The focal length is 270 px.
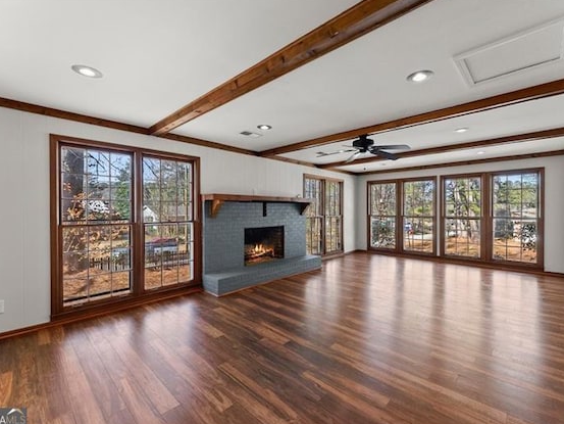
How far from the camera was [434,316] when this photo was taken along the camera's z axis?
3409mm

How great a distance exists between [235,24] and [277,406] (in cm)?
260

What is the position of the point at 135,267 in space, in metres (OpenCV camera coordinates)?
(-2.14, 0.80, 4.03)

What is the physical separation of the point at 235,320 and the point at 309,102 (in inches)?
109

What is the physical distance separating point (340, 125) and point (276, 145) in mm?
1594

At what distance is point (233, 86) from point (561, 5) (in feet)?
7.55

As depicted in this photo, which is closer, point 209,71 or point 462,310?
point 209,71

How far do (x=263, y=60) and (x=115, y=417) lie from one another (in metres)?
2.77

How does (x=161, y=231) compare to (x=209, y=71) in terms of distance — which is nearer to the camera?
(x=209, y=71)

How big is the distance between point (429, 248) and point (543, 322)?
4129mm

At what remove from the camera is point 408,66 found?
223cm

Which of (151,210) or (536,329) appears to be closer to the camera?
(536,329)

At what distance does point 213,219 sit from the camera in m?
4.85

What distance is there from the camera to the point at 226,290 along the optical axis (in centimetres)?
447

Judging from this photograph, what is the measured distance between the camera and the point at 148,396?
204 cm

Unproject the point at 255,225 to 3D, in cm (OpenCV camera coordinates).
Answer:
(-53, 27, 553)

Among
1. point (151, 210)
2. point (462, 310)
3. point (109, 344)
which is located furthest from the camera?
point (151, 210)

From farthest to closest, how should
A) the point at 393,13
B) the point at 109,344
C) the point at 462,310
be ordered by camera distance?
the point at 462,310 → the point at 109,344 → the point at 393,13

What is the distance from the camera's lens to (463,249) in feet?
21.8

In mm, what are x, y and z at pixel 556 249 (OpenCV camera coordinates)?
(5619, 770, 5390)

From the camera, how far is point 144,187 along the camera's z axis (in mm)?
4153

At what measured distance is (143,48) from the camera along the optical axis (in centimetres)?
206

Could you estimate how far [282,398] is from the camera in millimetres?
1994
